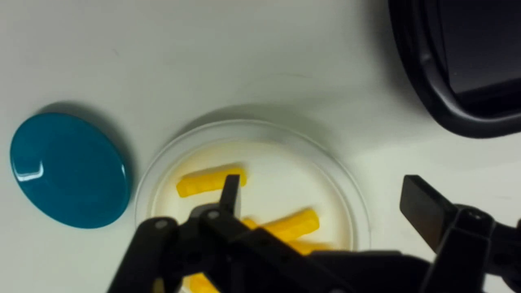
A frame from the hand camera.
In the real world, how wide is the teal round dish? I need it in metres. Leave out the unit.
0.098
